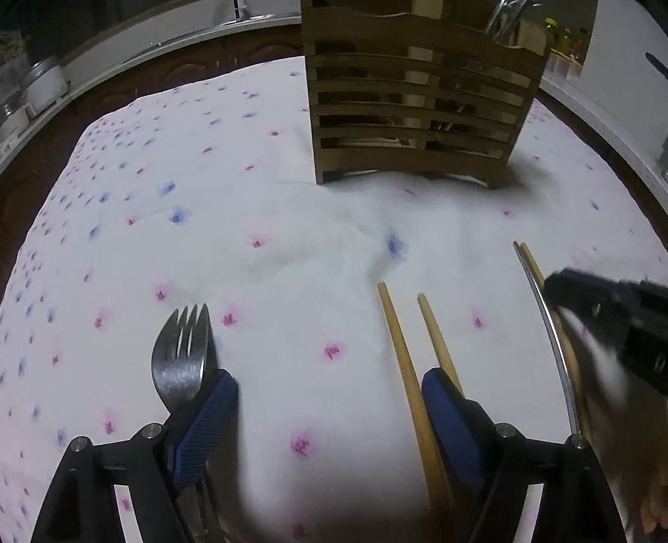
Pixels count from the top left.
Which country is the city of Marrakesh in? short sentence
Marrakesh is in Morocco.
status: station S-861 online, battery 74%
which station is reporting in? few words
Station S-861
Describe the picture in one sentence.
A gripper with dark blue pads is over a white cloth with pink and blue spots, with a metal fork, thin wooden sticks and a slatted wooden holder on it.
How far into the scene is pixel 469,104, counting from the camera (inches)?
5.3
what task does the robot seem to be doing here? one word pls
Tidying
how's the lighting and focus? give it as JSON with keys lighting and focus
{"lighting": "dim and uneven", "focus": "slightly soft"}
